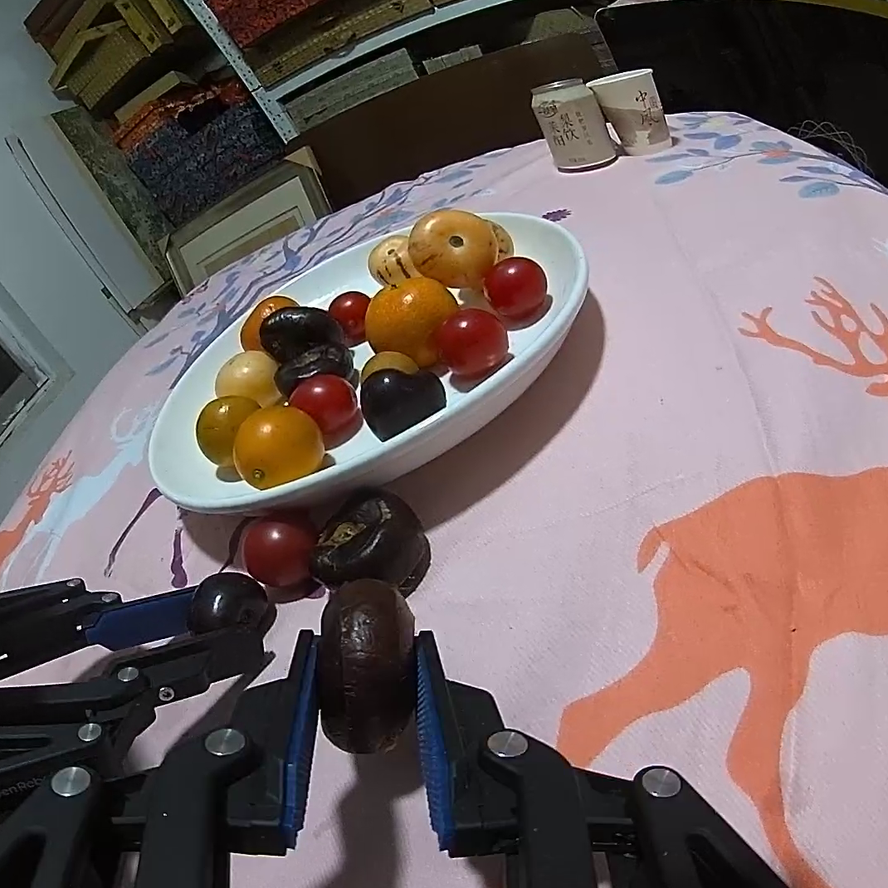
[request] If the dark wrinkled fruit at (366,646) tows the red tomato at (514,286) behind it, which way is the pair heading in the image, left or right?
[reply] left
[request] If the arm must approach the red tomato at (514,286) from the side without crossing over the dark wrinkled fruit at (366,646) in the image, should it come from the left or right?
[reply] right
